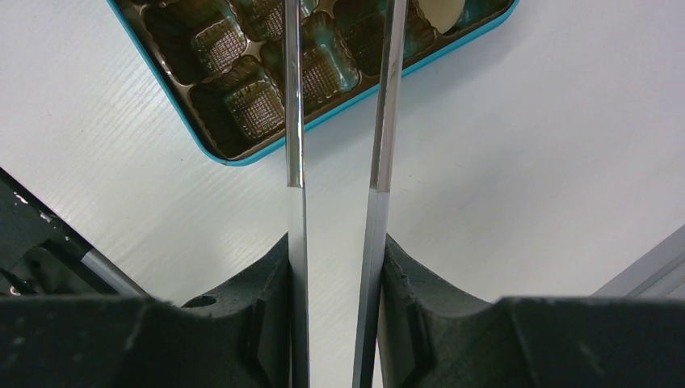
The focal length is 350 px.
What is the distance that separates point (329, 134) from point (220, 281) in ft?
0.443

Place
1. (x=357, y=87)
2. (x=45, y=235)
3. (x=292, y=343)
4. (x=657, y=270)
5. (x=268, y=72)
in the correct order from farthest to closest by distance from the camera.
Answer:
(x=657, y=270), (x=45, y=235), (x=268, y=72), (x=357, y=87), (x=292, y=343)

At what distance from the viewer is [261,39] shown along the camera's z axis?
21.1 centimetres

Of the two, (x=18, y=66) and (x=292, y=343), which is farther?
(x=18, y=66)

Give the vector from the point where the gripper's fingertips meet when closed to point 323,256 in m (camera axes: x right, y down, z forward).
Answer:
(-0.011, 0.028, 0.106)

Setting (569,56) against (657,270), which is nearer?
(569,56)

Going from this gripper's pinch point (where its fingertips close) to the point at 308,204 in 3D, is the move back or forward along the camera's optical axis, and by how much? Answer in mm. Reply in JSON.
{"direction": "forward", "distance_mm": 96}

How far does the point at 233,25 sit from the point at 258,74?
0.032m

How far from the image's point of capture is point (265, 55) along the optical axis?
0.210 m

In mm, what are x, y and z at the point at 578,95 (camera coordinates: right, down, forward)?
(162, -68, 235)

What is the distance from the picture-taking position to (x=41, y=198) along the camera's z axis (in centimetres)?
24.1

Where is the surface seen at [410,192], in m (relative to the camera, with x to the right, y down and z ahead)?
(0.049, -0.002, 0.246)

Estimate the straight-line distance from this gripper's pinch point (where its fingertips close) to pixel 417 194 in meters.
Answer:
0.113

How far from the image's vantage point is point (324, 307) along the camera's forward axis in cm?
26.4

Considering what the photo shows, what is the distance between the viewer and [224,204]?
9.66 inches

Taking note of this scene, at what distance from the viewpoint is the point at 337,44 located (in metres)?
0.213

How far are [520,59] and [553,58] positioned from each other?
0.022 m

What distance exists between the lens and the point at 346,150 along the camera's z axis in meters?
0.239

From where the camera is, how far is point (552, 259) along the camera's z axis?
261mm

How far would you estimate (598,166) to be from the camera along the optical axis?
246 millimetres

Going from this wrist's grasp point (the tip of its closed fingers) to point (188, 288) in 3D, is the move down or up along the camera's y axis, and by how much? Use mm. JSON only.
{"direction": "down", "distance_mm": 52}

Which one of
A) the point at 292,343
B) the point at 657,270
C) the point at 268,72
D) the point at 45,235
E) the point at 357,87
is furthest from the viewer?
the point at 657,270

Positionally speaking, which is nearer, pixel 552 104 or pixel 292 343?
pixel 292 343

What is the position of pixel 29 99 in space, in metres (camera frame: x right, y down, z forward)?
(-0.204, -0.063, 0.227)

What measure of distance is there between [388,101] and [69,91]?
0.765 ft

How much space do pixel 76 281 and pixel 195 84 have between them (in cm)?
17.8

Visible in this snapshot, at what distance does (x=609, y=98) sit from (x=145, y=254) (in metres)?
0.343
